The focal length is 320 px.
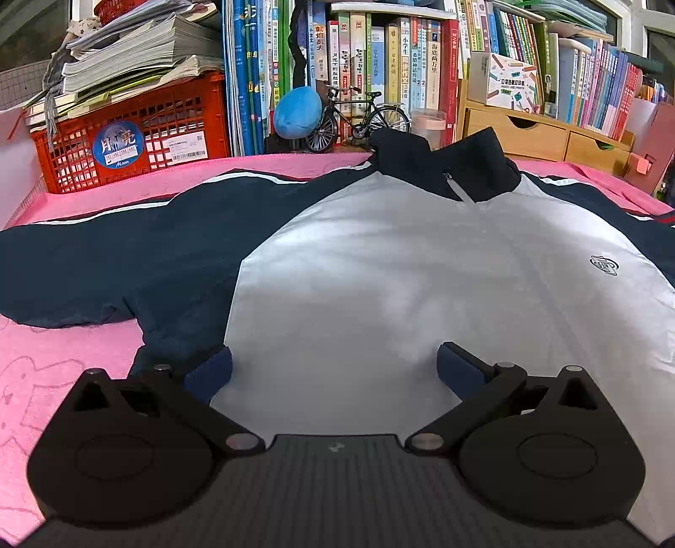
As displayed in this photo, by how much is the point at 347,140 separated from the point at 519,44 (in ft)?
1.316

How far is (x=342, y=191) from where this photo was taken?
0.281 metres

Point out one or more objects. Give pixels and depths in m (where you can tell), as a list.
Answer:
- pink cloth [55,379]
- model bicycle [359,118]: 0.439 m
- red crate [139,135]: 0.369 m

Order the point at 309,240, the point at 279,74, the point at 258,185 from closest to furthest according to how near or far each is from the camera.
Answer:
the point at 309,240 → the point at 258,185 → the point at 279,74

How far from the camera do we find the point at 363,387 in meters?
0.127

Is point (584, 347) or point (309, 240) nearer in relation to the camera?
point (584, 347)

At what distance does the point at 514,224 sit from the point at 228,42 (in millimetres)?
414

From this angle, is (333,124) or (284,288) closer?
(284,288)

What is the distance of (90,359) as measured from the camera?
14.1 cm

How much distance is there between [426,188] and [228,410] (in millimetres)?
262

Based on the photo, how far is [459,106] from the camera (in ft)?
1.387

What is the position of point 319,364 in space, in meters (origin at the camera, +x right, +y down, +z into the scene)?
(-0.007, 0.039, 0.136)

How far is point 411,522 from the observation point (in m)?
0.039

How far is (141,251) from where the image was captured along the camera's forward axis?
0.222 m

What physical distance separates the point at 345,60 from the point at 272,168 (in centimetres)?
21.1

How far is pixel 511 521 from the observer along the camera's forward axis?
34mm

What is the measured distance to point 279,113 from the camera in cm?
37.9

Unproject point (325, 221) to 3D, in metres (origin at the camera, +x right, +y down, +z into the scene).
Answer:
(-0.008, -0.041, 0.240)
